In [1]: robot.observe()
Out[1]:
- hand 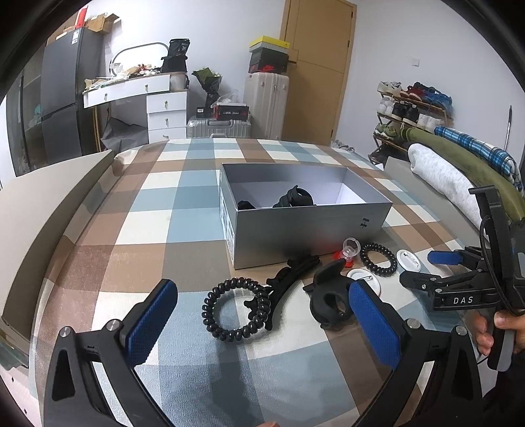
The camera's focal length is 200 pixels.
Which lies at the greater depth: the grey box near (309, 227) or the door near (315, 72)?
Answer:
door
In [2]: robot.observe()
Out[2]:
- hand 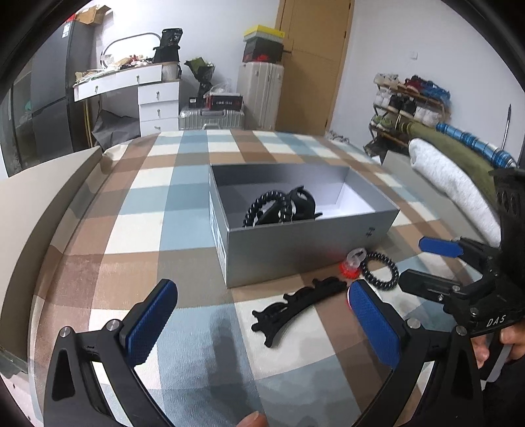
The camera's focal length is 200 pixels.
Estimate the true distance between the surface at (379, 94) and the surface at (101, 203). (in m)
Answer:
1.84
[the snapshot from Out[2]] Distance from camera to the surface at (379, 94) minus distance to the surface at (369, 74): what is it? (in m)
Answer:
-0.23
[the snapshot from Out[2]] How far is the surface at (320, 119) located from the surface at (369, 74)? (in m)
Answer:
0.86
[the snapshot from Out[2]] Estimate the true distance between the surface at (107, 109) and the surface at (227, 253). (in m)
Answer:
2.27
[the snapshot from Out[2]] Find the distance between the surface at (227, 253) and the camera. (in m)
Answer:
0.13
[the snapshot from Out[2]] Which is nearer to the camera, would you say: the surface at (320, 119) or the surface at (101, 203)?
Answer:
surface at (101, 203)
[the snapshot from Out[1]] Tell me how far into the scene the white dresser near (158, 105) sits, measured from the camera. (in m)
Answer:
1.24
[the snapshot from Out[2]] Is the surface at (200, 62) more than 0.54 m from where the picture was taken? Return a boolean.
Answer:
True
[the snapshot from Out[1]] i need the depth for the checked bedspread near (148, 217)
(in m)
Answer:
0.22
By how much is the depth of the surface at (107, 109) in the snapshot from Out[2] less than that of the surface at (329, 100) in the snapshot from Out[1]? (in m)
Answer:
0.64
